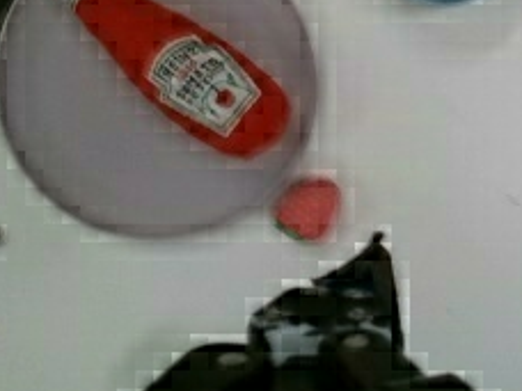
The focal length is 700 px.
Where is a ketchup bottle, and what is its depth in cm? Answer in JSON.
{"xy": [218, 97], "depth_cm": 50.7}
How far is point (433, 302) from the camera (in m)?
0.577
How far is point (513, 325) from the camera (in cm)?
58.1
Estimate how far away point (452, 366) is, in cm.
57.6
